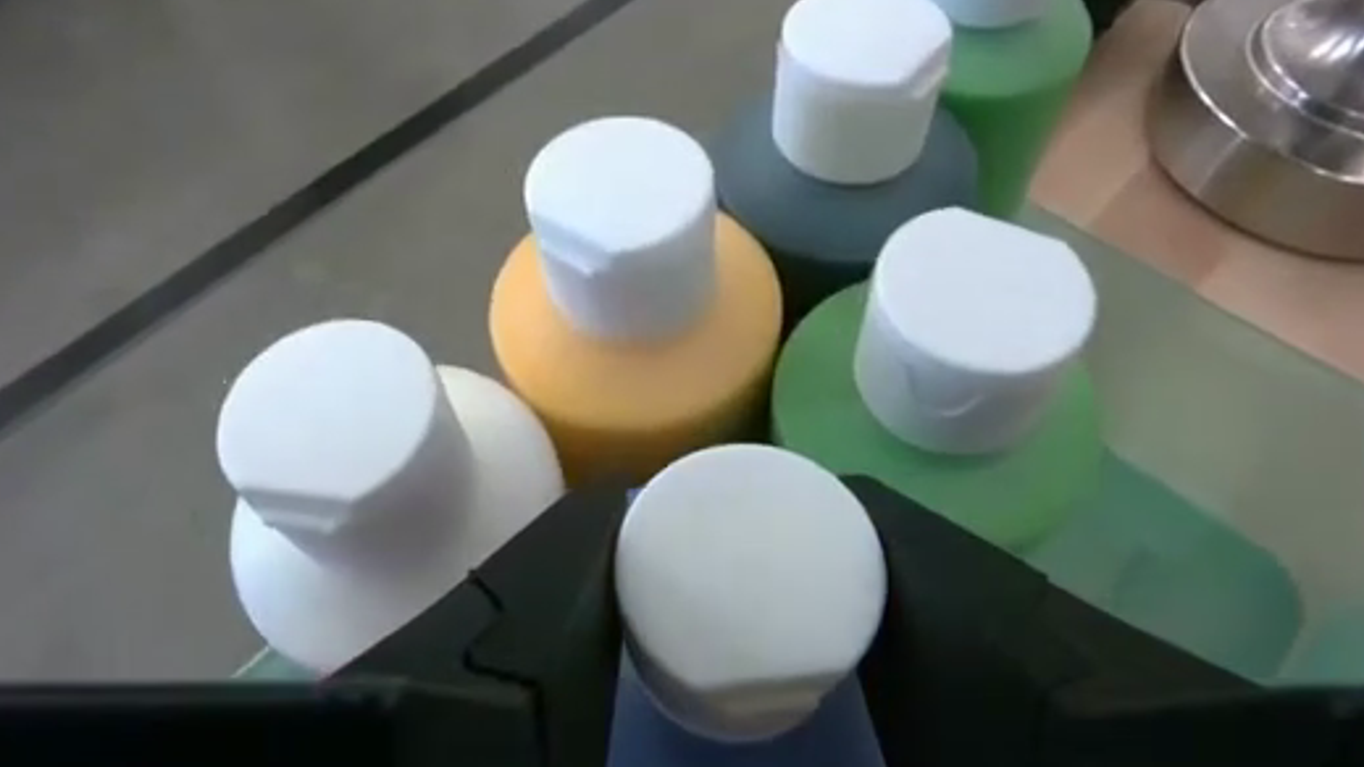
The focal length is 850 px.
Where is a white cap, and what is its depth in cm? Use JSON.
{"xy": [981, 295], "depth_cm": 10.8}
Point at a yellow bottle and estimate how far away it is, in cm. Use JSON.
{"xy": [637, 290], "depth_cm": 12.5}
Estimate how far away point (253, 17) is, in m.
1.89
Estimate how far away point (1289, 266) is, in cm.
31.4
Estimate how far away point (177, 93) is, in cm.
175.9
